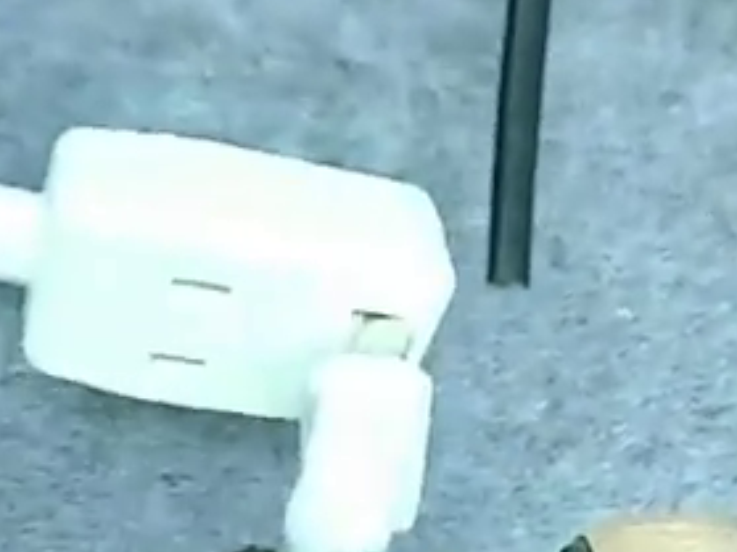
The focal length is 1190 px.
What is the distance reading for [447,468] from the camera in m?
0.19

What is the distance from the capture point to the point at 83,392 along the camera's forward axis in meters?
0.17

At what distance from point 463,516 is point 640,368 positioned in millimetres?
39

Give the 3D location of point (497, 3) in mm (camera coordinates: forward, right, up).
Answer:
(144, 15, 32)

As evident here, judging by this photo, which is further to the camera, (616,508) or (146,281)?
(616,508)

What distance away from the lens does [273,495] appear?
18.5cm

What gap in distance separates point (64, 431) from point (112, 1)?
66 mm

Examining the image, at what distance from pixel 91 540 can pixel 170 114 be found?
0.07m

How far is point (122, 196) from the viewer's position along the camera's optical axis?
0.444ft

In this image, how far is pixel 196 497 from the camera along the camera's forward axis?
0.18m

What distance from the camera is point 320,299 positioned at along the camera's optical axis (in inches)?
5.62

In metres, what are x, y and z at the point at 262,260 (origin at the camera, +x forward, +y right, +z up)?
(0.139, -0.012, 0.002)

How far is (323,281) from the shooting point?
141mm

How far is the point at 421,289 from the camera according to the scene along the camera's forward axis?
0.14 meters

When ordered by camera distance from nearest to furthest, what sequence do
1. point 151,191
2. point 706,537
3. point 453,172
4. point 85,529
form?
point 151,191, point 453,172, point 85,529, point 706,537

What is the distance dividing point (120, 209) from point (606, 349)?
0.08 metres

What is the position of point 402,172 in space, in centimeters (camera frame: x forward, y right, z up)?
(15.5, 0.4, 1.3)

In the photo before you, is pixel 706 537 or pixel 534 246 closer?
pixel 534 246

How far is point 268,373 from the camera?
14.8 centimetres

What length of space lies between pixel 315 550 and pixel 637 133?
70mm

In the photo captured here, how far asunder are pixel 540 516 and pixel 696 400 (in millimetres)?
33

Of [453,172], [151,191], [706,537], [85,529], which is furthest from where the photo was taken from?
[706,537]

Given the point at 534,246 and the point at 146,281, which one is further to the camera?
the point at 534,246
